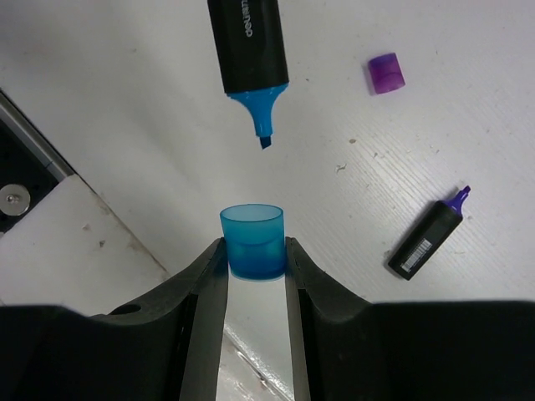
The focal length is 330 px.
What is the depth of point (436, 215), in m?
0.289
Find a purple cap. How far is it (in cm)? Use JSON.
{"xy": [385, 71], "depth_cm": 29.1}
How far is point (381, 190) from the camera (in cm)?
30.3
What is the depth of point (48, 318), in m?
0.033
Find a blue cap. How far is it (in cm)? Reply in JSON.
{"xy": [253, 227], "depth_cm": 13.3}
